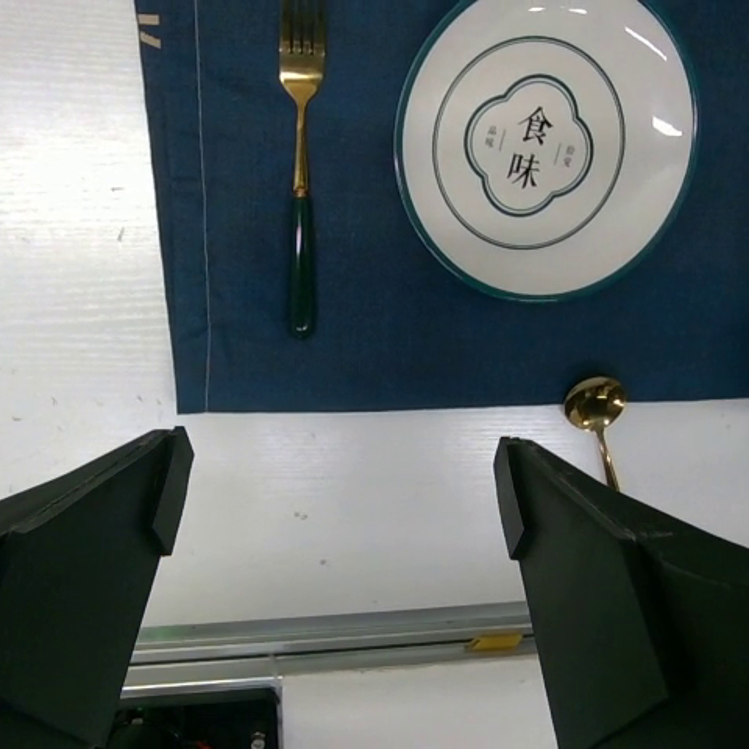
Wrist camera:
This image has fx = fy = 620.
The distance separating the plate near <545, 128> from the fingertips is 28.5 centimeters.
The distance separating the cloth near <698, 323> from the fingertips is 34.8 centimeters.
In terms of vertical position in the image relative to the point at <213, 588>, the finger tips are further up.
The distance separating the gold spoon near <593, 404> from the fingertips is 30.4 centimeters.
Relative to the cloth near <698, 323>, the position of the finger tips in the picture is lower.
